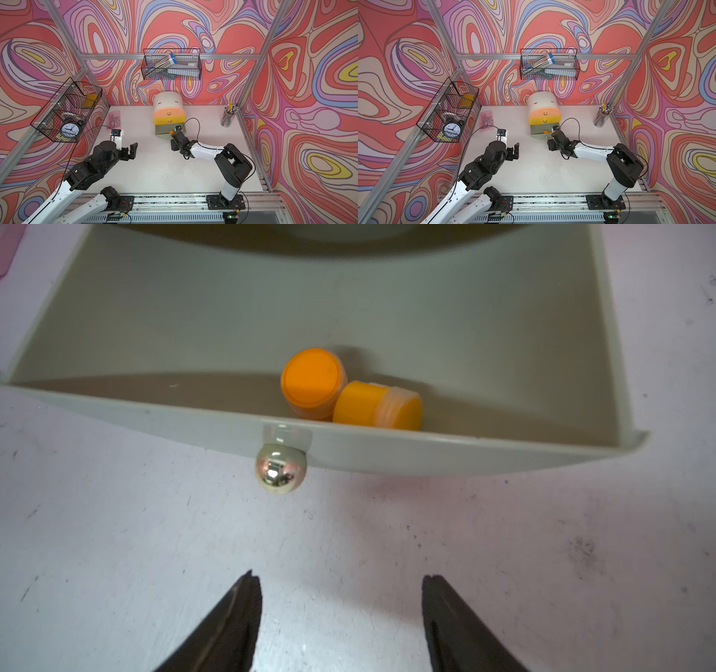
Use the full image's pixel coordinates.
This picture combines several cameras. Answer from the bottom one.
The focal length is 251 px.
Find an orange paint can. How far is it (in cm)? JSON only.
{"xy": [313, 381], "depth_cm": 12.1}
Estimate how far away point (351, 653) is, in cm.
14.4
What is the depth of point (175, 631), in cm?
16.0
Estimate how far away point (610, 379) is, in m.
0.070
